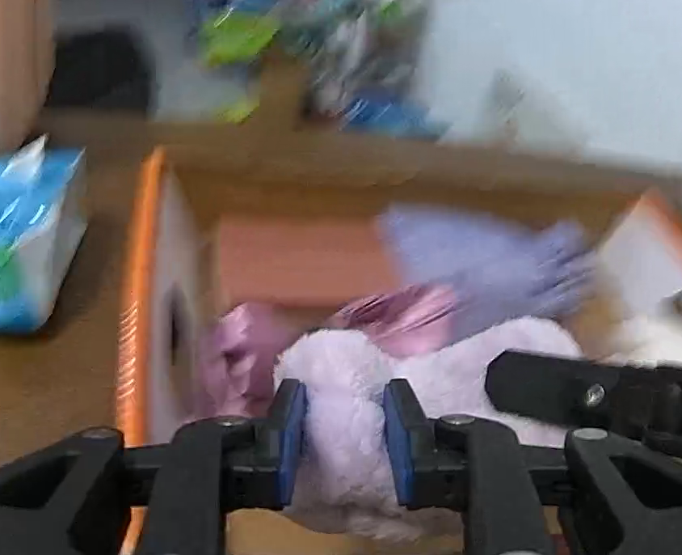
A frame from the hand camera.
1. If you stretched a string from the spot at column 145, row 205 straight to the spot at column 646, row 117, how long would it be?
0.987 metres
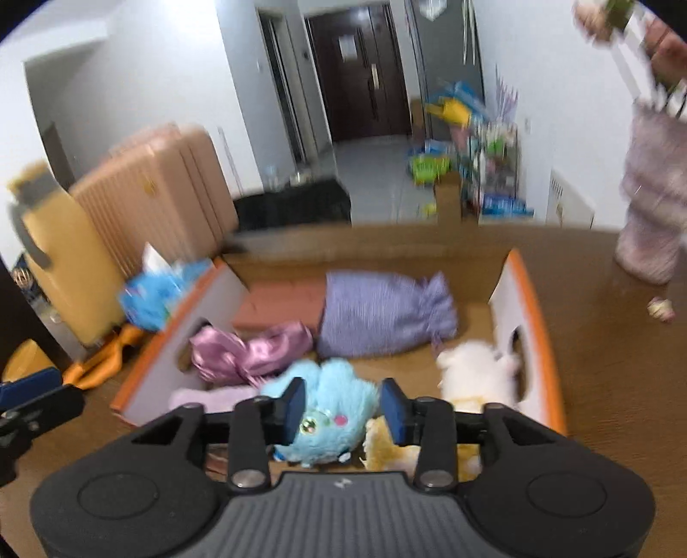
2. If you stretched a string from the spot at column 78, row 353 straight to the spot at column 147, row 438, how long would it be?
0.537 metres
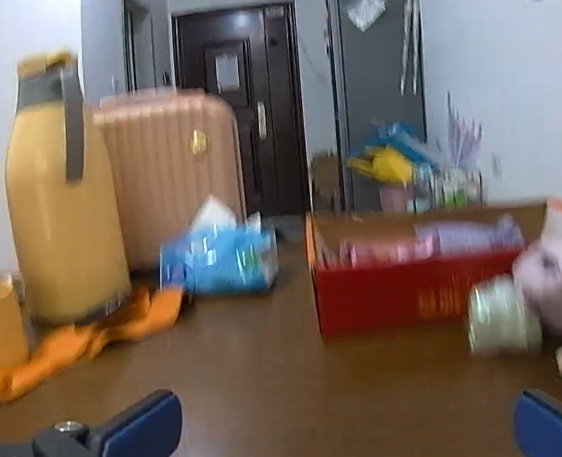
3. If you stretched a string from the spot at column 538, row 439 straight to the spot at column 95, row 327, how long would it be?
0.501 metres
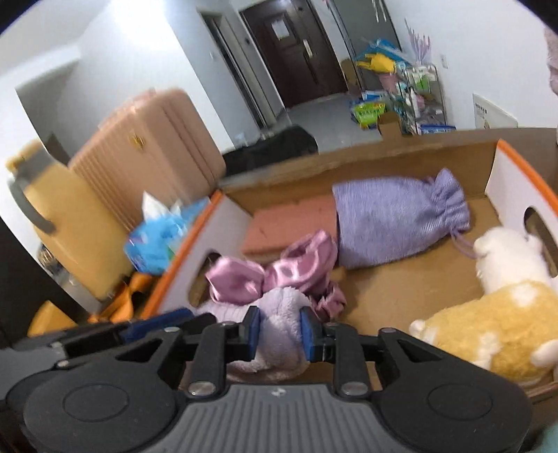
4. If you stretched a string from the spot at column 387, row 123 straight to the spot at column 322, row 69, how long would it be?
2.792 metres
